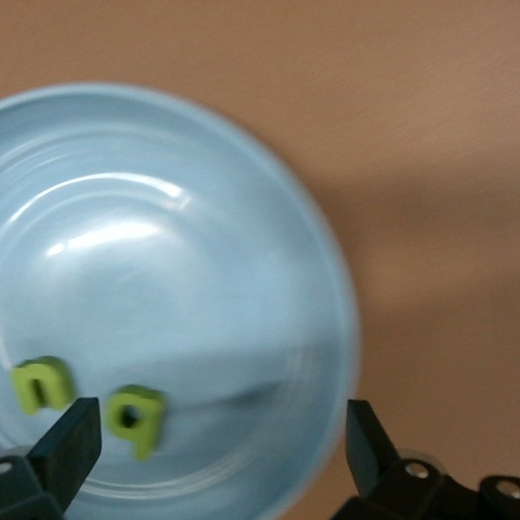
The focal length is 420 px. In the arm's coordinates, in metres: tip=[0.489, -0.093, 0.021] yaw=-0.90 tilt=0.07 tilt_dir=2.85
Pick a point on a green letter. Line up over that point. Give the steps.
Green letter: pixel (42, 381)
Spot straight below the gripper: (228, 398)
Offset right in the picture ~ -0.081 m
Offset up in the picture ~ 0.008 m
Picture right, in the arm's axes = (cos(yaw), sin(yaw)) = (cos(-0.90), sin(-0.90)) = (0.622, -0.783)
Picture up, in the arm's axes = (-sin(yaw), cos(yaw)) = (0.783, 0.622)
Move = offset right * picture right + offset up * picture up = -0.081 * (0.622, -0.783) + 0.008 * (0.783, 0.622) = (-0.044, 0.068) m
Goal = tip + move = (0.489, -0.093) + (-0.044, 0.068) = (0.445, -0.025) m
Length of the move = sqrt((-0.044)**2 + 0.068**2) = 0.081 m
Lined up before moving (within 0.02 m)? 0.081 >= 0.02, so no
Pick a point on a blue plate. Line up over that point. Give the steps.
Blue plate: pixel (102, 228)
Spot straight below the gripper: (228, 398)
Offset right in the picture ~ -0.052 m
Offset up in the picture ~ 0.076 m
Picture right, in the arm's axes = (cos(yaw), sin(yaw)) = (cos(-0.90), sin(-0.90)) = (0.622, -0.783)
Picture up, in the arm's axes = (-sin(yaw), cos(yaw)) = (0.783, 0.622)
Move = offset right * picture right + offset up * picture up = -0.052 * (0.622, -0.783) + 0.076 * (0.783, 0.622) = (0.027, 0.088) m
Goal = tip + move = (0.489, -0.093) + (0.027, 0.088) = (0.516, -0.005) m
Length of the move = sqrt(0.027**2 + 0.088**2) = 0.092 m
Lined up before moving (within 0.02 m)? 0.092 >= 0.02, so no
